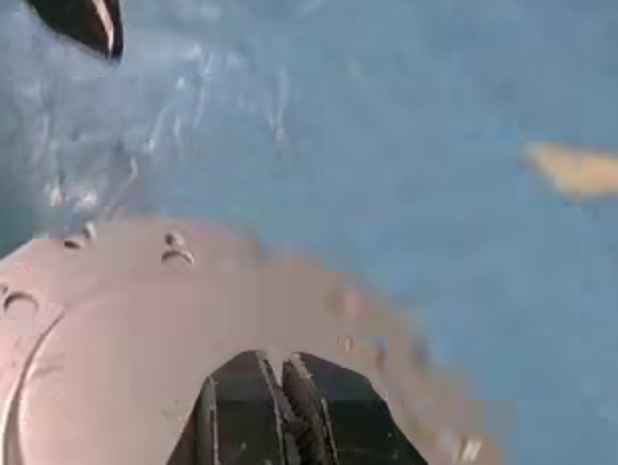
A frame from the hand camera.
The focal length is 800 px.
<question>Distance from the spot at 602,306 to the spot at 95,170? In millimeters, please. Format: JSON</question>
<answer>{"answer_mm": 147}</answer>
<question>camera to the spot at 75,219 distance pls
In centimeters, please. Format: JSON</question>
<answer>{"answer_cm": 22.7}</answer>
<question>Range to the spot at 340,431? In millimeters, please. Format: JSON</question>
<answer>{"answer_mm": 74}</answer>
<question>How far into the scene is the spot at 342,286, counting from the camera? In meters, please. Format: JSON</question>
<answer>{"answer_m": 0.124}</answer>
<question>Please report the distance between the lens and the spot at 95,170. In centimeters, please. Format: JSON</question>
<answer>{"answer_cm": 24.4}</answer>
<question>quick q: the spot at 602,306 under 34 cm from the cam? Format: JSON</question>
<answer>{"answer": true}</answer>
